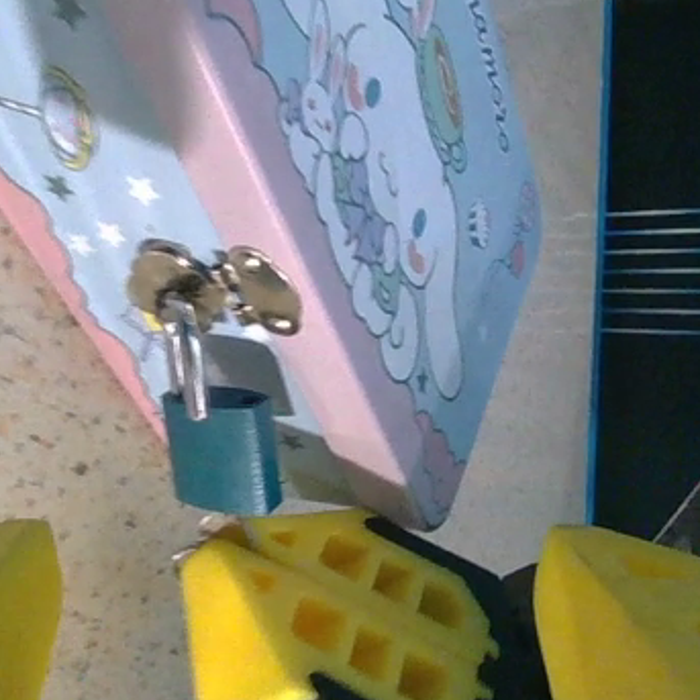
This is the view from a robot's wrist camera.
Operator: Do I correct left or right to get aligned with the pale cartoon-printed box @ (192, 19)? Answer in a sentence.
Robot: With respect to the fingers, the pale cartoon-printed box @ (192, 19) is located on the left.
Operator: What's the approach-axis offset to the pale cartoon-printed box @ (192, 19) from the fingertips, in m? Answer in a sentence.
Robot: The forward offset of the pale cartoon-printed box @ (192, 19) from the gripper's fingertips along the approach axis is 0.056 metres.
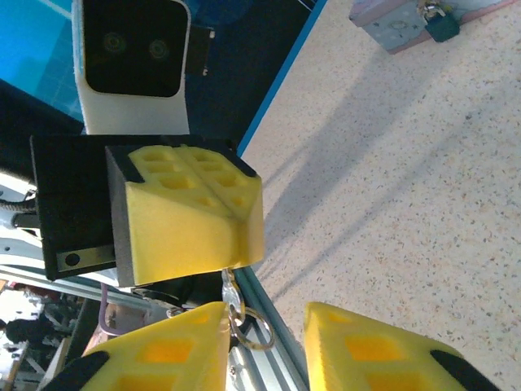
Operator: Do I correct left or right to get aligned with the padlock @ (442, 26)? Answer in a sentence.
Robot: With respect to the fingers, the padlock @ (442, 26) is located on the right.
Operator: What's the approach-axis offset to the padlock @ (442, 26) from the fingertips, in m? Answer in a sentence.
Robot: The forward offset of the padlock @ (442, 26) from the gripper's fingertips along the approach axis is 0.310 metres.
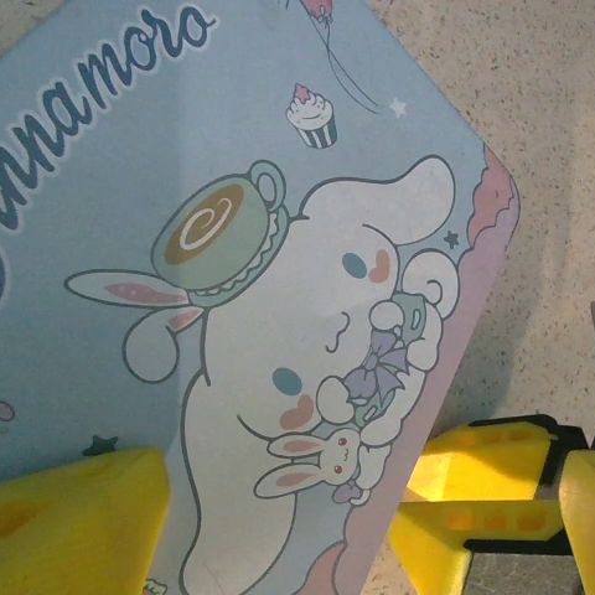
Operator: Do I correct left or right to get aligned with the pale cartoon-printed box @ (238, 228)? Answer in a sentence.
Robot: With respect to the fingers, the pale cartoon-printed box @ (238, 228) is located on the left.
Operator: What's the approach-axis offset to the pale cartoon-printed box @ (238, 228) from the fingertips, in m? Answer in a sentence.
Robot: The forward offset of the pale cartoon-printed box @ (238, 228) from the gripper's fingertips along the approach axis is 0.039 metres.
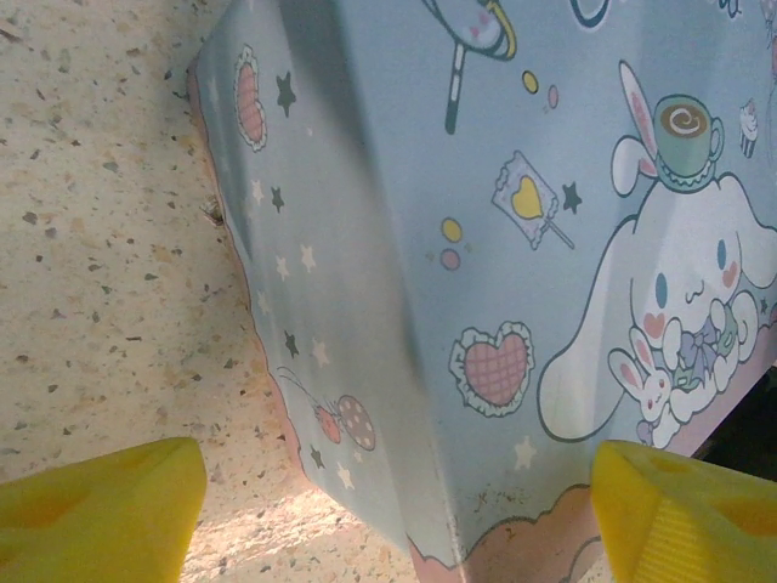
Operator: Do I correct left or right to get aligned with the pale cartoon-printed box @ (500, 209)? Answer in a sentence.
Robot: With respect to the fingers, the pale cartoon-printed box @ (500, 209) is located on the right.
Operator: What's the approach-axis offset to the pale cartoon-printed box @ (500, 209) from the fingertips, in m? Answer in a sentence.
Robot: The forward offset of the pale cartoon-printed box @ (500, 209) from the gripper's fingertips along the approach axis is 0.007 metres.
